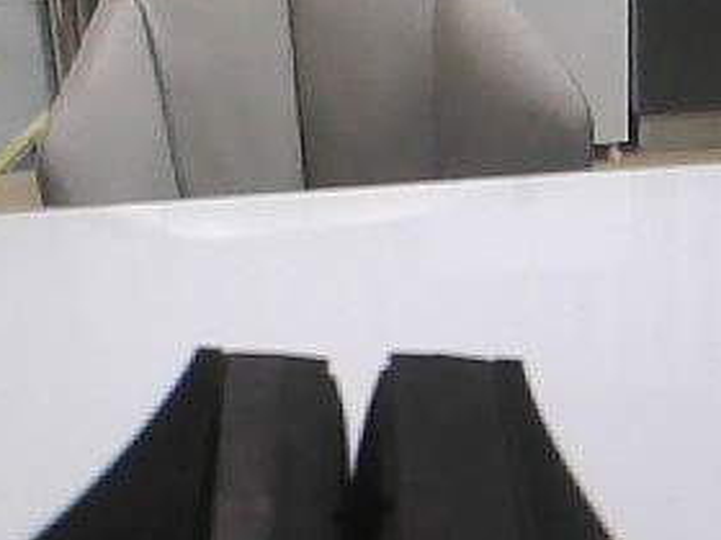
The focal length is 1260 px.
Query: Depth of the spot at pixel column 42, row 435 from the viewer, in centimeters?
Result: 60.8 centimetres.
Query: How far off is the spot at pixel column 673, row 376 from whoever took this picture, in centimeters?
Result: 61.2 centimetres.
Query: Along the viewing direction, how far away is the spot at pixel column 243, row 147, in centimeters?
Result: 117.3 centimetres.
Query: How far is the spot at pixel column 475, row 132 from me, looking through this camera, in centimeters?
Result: 114.0 centimetres.
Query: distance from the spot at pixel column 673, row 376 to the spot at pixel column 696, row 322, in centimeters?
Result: 6.3 centimetres.
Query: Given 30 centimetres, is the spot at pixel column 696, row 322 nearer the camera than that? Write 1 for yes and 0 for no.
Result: 0
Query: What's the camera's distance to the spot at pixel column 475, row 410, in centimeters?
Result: 10.7 centimetres.
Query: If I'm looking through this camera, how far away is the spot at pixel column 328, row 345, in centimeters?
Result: 67.3 centimetres.
